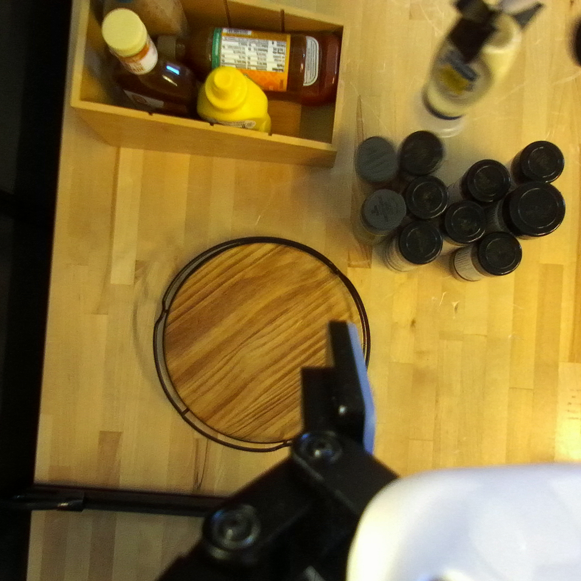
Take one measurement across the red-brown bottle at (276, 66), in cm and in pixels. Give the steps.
Real span ≈ 16.3 cm
Endpoints: (189, 63), (339, 69)
Span in pixels = √((339 - 189)² + (69 - 63)²) = 150 px
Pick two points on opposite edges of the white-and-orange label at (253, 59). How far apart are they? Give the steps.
Real span ≈ 7.9 cm
Endpoints: (211, 55), (288, 63)
Span in pixels = √((288 - 211)² + (63 - 55)²) = 77 px
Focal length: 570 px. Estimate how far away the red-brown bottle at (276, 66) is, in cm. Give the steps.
Distance from the camera = focal length · real span / span in pixels = 570 · 16.3 / 150 = 61.9 cm
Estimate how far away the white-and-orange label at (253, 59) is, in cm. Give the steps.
Distance from the camera = focal length · real span / span in pixels = 570 · 7.9 / 77 = 58.5 cm
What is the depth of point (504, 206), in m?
0.56
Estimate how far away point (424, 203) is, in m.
0.57
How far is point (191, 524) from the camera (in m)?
0.67
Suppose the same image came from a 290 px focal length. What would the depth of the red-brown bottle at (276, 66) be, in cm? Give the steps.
Distance from the camera = focal length · real span / span in pixels = 290 · 16.3 / 150 = 31.5 cm
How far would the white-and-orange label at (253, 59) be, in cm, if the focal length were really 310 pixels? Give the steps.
Distance from the camera = focal length · real span / span in pixels = 310 · 7.9 / 77 = 31.8 cm
